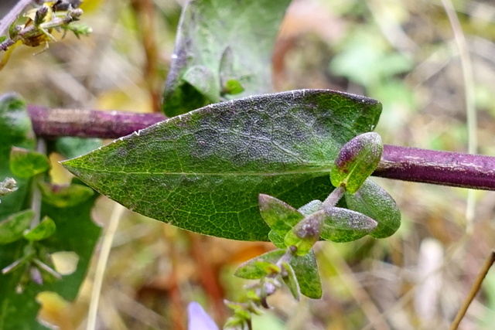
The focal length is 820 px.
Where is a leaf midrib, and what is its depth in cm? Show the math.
Pixel: (204, 174)
Opposite edges: (67, 165), (329, 171)
Apparent size = √((329 − 67)² + (171 − 165)²) = 262 px
Real size ≈ 4.2 cm
Distance from the camera = focal length × real size / apparent size = 820 × 4.2 / 262 = 13.1 cm
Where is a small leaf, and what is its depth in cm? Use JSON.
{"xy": [356, 161], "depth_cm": 12.4}
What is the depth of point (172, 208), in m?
0.127
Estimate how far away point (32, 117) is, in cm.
15.4
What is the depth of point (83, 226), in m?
0.163
